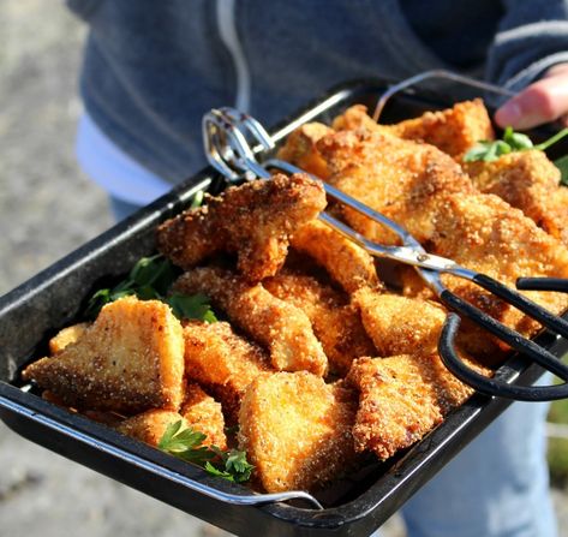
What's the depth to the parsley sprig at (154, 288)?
85.9 cm
